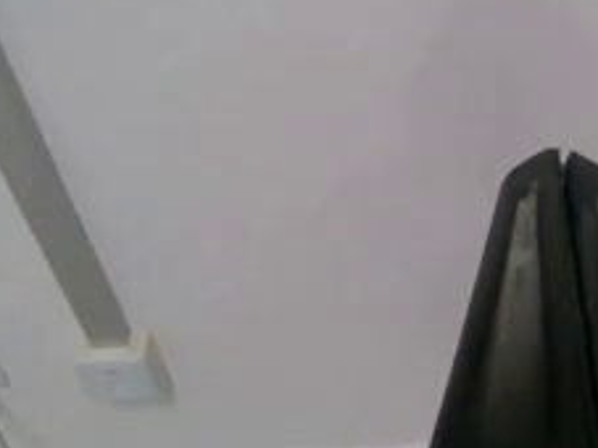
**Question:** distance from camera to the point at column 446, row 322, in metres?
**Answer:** about 0.732 m

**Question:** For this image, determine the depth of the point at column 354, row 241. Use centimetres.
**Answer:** about 67.8 cm

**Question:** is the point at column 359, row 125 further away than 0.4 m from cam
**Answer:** yes

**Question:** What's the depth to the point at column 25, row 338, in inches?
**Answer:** about 31.1 in

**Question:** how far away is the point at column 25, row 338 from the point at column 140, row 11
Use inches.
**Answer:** about 13.7 in

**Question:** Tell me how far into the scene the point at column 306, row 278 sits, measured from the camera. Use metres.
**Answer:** about 0.713 m

